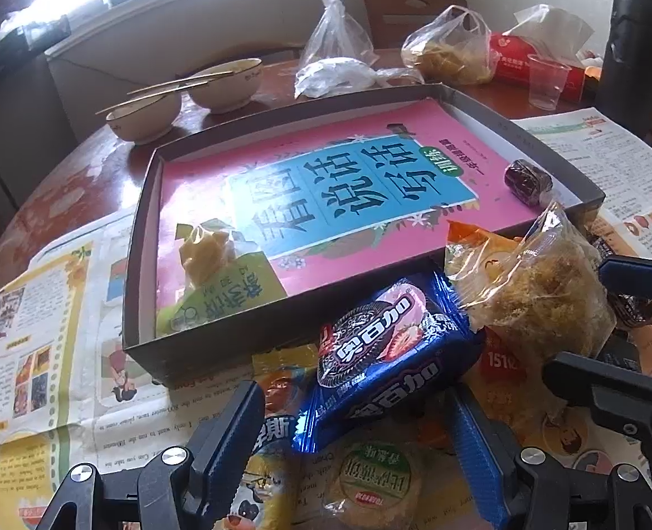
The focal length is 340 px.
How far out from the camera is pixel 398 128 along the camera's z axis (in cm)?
30.9

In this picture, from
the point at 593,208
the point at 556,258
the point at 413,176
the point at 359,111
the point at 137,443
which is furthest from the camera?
the point at 359,111

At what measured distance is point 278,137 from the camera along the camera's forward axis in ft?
1.04

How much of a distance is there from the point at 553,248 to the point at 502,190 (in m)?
0.14

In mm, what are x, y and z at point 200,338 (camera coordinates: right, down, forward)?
(-56, 31, 144)

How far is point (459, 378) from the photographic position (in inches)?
4.25

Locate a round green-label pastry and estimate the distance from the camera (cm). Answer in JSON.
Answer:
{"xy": [376, 480], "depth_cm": 10.2}

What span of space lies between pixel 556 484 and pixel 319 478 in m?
0.10

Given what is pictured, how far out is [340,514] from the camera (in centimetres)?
9.3

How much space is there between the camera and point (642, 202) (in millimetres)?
232

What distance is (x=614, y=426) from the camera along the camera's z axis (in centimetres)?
6.8

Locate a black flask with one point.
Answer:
[635,45]

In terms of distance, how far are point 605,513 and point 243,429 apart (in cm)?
10.3

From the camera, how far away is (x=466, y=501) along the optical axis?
0.355 feet

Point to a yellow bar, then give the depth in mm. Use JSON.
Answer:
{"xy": [259, 524], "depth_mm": 94}

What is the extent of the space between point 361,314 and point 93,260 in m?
0.24

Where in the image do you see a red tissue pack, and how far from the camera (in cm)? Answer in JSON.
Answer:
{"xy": [521, 67], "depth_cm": 42.4}

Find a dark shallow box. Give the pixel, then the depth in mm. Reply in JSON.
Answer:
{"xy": [142, 273], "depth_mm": 186}

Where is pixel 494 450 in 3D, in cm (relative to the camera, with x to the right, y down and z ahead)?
(4.3, 4.7, 7.1)

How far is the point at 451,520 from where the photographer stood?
0.340 ft

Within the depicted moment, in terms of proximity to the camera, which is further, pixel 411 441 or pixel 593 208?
pixel 593 208

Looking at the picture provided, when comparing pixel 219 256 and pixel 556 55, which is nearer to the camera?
pixel 219 256

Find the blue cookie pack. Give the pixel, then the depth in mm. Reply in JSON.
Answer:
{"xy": [387, 357], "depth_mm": 108}
